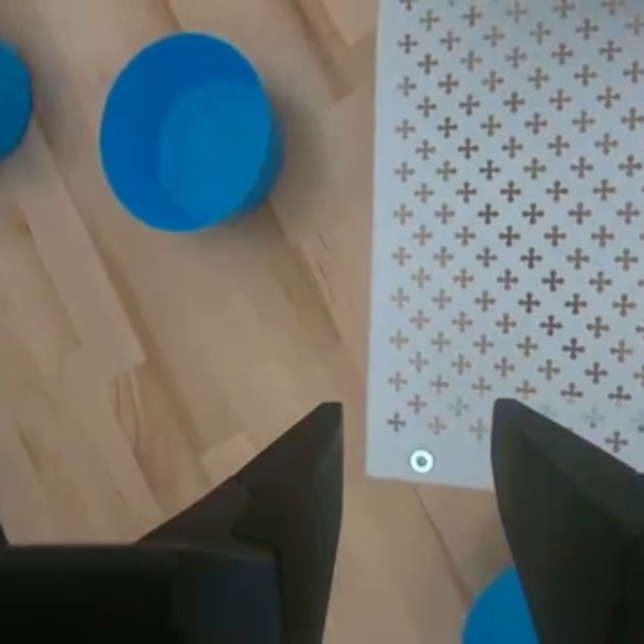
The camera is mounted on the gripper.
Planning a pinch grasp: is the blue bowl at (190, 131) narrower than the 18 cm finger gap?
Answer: Yes.
